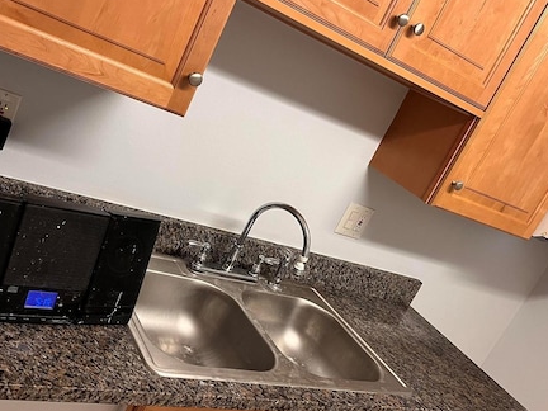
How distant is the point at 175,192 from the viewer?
5.30 ft

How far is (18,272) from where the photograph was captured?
3.32 feet

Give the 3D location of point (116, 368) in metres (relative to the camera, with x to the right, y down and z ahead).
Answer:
(-0.29, 0.29, 1.04)

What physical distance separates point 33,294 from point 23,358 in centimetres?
13

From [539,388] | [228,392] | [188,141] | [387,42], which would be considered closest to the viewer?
[228,392]

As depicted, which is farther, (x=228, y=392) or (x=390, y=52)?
(x=390, y=52)

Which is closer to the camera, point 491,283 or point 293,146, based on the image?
point 293,146

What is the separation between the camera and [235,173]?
168 centimetres

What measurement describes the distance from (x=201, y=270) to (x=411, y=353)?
2.18ft

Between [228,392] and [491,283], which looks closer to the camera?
[228,392]

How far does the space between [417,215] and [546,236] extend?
0.42 metres

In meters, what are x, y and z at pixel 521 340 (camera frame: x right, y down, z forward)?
(1.10, 0.60, 2.58)

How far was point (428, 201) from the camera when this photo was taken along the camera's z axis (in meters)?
1.64

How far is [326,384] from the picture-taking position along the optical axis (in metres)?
1.30

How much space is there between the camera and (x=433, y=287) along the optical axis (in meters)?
2.29

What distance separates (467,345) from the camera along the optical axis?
257 cm

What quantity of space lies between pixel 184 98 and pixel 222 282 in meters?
0.64

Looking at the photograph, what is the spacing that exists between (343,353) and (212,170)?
0.64 meters

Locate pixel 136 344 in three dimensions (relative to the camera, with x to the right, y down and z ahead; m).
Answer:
(-0.27, 0.28, 1.14)

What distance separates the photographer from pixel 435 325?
238 cm

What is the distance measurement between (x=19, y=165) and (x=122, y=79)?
19.3 inches

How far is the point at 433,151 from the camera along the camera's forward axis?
1668mm

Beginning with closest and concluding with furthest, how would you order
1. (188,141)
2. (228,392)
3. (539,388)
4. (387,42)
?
(228,392) < (387,42) < (188,141) < (539,388)
